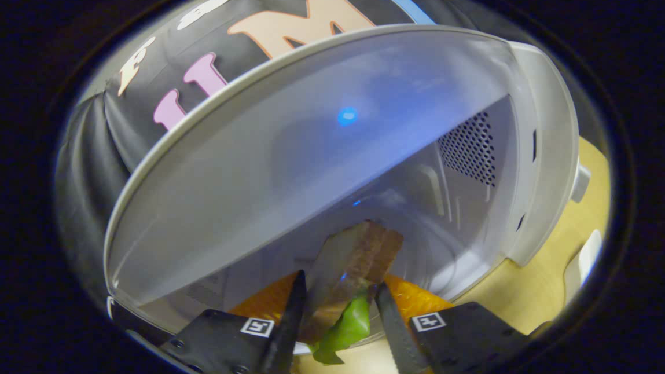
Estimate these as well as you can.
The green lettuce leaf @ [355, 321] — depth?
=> 78 millimetres.
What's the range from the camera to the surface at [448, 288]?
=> 134 millimetres.
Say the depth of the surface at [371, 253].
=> 91 millimetres.
